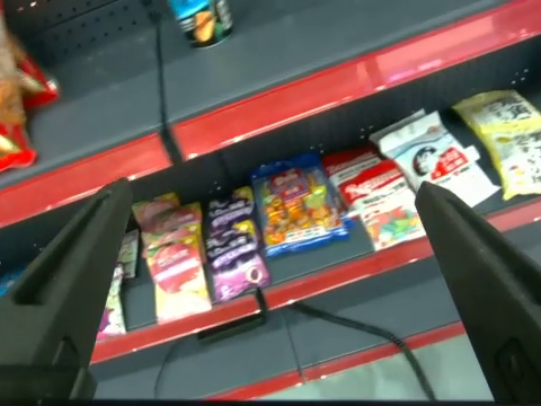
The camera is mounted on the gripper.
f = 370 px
- Looking at this photo, what's the depth of the spot at (537,350)?
- The spot at (537,350) lies at roughly 0.075 meters from the camera.
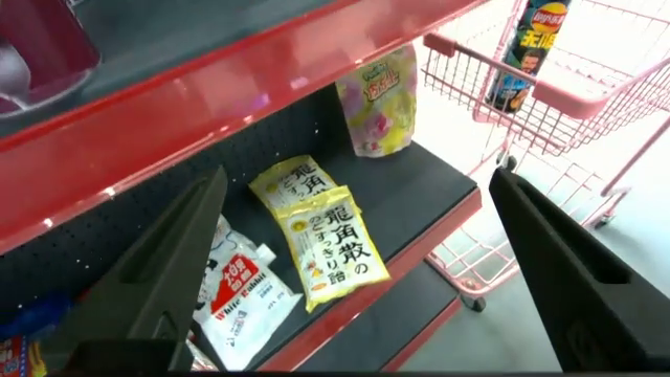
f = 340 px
- Looking at this photo, what's the depth of the spot at (260,269)?
- The spot at (260,269) lies at roughly 0.515 meters from the camera.
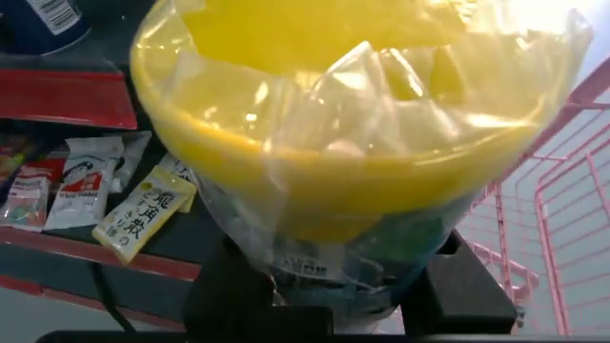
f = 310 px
- Looking at this photo, what's the depth of the spot at (37,149)?
- The spot at (37,149) lies at roughly 0.799 meters from the camera.
